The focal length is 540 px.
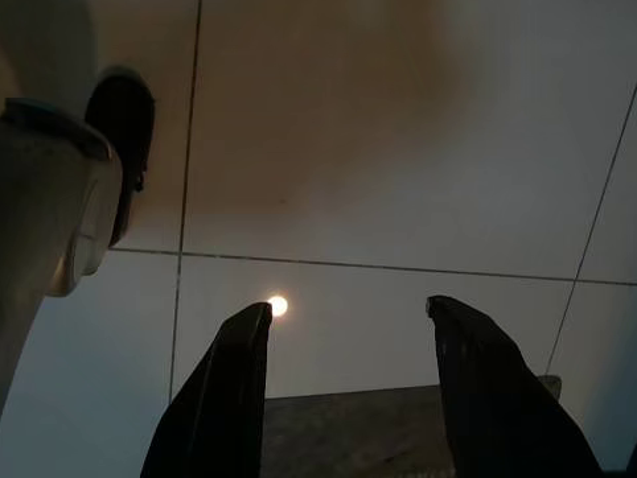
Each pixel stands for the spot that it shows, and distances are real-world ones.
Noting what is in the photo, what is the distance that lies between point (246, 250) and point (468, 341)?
0.578 meters

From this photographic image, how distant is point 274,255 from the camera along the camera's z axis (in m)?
0.667

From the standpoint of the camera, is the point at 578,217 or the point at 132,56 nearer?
the point at 132,56

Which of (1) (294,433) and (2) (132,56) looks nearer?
(2) (132,56)

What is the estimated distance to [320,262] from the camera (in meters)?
0.684

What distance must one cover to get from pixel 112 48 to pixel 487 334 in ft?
1.803

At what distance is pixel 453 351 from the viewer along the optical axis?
94 mm

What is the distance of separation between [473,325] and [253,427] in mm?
41

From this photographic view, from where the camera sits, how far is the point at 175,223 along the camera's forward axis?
0.621 m

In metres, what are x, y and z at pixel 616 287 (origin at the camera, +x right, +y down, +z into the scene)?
(0.456, 0.073, 0.824)

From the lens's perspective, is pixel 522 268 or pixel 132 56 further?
pixel 522 268

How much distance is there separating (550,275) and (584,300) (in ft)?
0.283

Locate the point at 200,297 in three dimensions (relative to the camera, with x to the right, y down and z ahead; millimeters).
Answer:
(-148, 72, 666)

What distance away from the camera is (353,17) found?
0.590 meters

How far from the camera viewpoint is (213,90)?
582 mm

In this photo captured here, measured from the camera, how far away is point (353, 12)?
58.8 cm

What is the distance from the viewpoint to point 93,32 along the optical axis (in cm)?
53.0

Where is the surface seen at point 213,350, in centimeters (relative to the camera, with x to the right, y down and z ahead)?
(-1.8, 1.9, 9.0)

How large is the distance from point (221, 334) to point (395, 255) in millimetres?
619

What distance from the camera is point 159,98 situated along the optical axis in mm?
565

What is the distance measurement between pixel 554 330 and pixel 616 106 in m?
0.335
